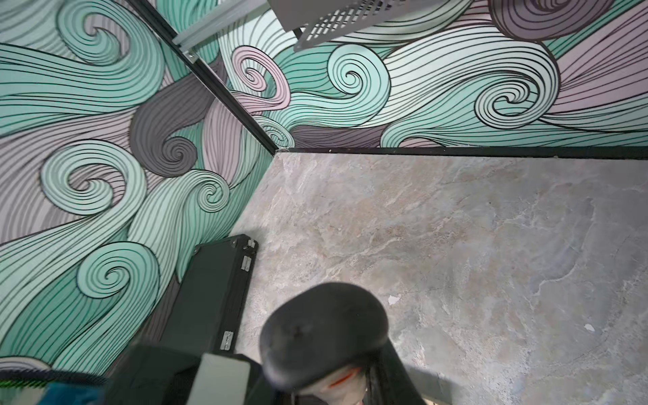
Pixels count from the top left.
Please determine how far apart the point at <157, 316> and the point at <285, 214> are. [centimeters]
45.7 centimetres or so.
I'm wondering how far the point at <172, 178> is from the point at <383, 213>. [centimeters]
Looks like 59.7 centimetres.
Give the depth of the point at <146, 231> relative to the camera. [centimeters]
It's about 61.6 centimetres away.
